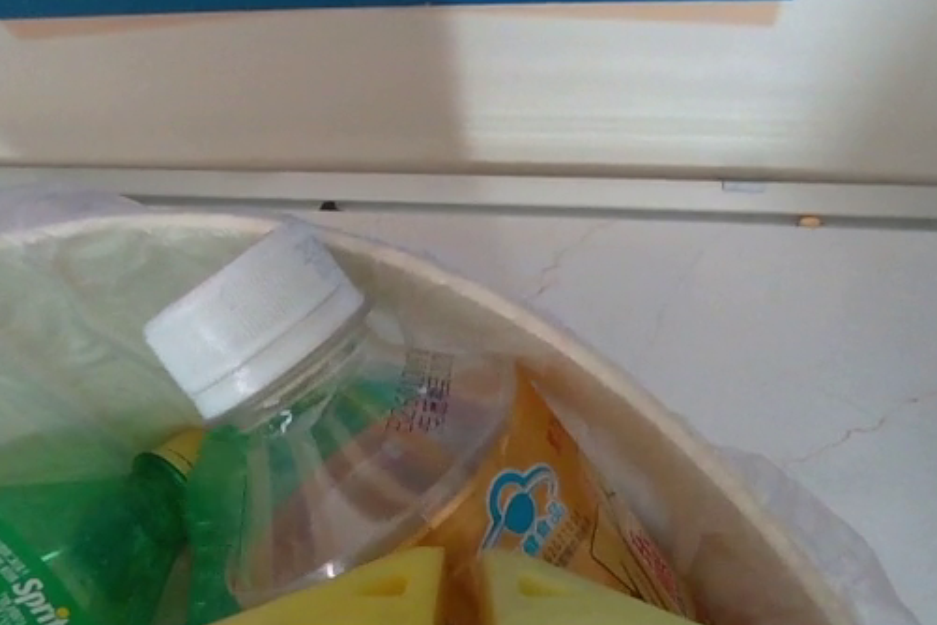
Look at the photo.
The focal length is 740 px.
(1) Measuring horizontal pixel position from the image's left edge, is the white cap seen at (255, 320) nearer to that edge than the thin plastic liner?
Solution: No.
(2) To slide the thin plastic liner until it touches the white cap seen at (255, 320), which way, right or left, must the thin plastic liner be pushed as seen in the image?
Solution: Right.
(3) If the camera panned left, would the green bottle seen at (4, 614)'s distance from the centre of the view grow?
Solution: No.
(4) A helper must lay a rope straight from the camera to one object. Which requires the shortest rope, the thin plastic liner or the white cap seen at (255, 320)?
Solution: The white cap.
